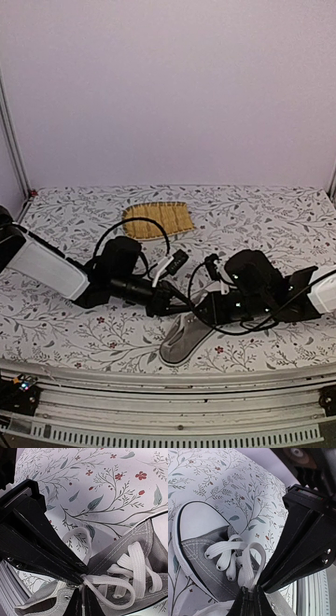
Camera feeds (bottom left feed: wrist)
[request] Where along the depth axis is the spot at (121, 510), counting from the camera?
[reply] 6.2in
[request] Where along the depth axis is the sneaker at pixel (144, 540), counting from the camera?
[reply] 3.7in
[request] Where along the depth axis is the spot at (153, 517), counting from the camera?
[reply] 4.0in
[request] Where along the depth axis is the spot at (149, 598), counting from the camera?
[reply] 3.4in
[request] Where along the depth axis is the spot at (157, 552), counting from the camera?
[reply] 3.5in
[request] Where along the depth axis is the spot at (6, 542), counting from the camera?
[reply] 2.9in
